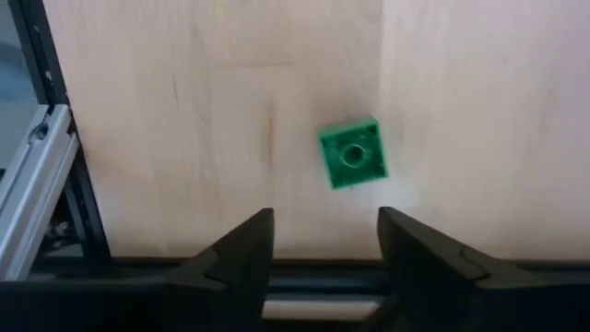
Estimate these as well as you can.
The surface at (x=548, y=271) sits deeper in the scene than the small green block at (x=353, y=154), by 0.031 m.
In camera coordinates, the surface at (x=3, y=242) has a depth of 0.149 m.
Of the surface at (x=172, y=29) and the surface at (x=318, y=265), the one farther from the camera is the surface at (x=318, y=265).
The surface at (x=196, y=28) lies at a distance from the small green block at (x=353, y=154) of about 0.106 m.
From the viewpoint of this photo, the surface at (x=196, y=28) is 0.156 m away.
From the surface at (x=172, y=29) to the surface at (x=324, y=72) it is 0.084 m.
